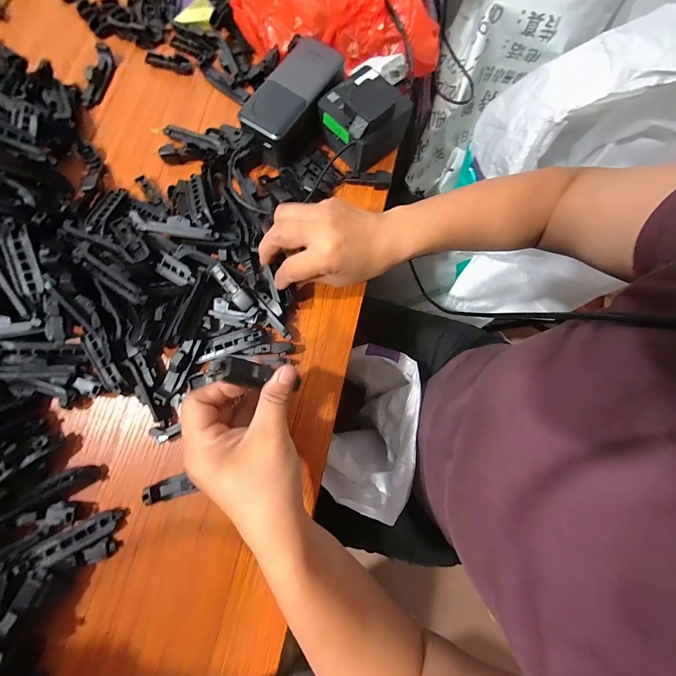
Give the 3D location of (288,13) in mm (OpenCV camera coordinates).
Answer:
(-54, -353, 321)

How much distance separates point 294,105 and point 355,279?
0.191 metres

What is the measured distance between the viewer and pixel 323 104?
0.304 meters

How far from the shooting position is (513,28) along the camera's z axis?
0.428m

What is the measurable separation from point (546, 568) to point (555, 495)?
1.52 inches

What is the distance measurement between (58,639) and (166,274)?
12.21 inches

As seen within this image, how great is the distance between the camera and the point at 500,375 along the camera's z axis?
0.250m

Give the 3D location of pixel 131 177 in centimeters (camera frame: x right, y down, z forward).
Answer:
(-22.6, -17.5, 32.3)

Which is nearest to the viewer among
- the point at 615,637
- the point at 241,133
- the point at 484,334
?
the point at 615,637

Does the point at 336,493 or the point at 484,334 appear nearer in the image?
the point at 336,493

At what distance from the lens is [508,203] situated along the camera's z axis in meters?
0.262

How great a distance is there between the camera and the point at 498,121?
38.7 cm

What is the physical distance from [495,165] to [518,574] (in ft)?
1.497

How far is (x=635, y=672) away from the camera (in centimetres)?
13.1

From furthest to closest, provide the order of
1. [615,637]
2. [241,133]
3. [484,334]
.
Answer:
[484,334] > [241,133] > [615,637]

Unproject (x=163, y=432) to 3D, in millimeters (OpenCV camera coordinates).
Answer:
(-155, 84, 262)

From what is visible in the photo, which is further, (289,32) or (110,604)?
(289,32)

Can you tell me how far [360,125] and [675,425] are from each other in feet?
1.068

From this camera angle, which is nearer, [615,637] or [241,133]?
[615,637]

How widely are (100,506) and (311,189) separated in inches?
14.06

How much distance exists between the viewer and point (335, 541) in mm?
237

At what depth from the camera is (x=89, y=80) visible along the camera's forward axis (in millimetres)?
333

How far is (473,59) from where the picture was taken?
432mm
